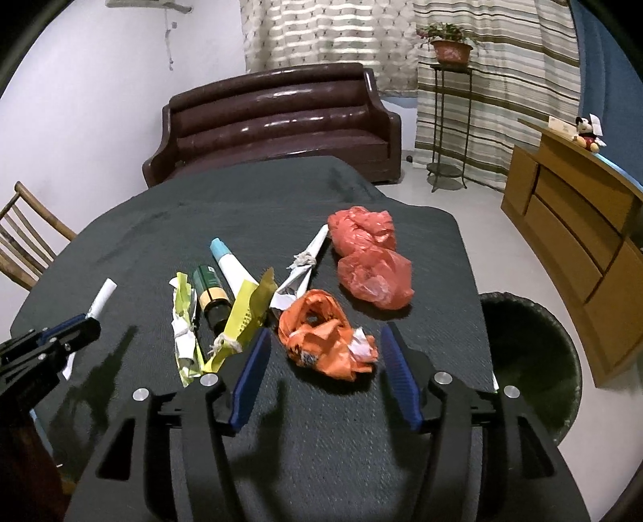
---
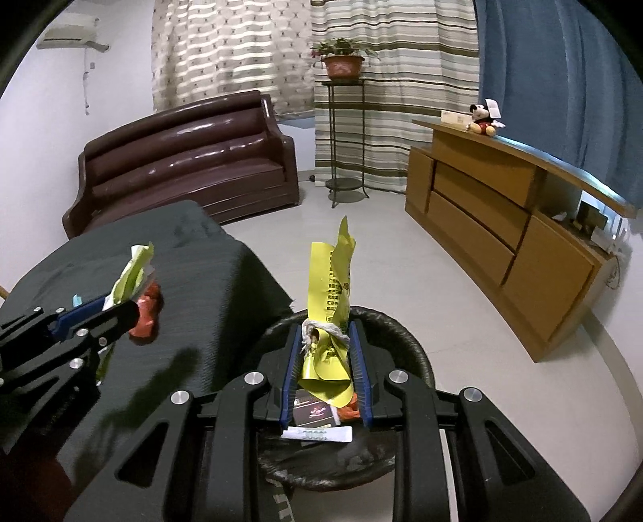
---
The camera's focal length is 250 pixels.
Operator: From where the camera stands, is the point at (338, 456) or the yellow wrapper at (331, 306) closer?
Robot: yellow wrapper at (331, 306)
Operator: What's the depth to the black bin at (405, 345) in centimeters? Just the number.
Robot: 27.9
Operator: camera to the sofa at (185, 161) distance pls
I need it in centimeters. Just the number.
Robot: 159.5
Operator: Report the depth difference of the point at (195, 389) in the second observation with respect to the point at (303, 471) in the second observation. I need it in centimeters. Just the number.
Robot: -3.8
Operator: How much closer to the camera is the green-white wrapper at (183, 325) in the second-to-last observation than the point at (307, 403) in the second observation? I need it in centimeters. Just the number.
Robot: 14.8
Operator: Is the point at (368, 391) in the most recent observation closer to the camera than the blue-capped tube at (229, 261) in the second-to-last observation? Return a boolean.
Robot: true
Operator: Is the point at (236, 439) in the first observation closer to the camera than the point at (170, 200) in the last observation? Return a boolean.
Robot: true
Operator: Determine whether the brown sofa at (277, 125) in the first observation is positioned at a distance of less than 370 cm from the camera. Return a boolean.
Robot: true
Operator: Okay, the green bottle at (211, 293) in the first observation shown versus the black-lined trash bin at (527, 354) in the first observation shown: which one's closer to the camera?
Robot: green bottle
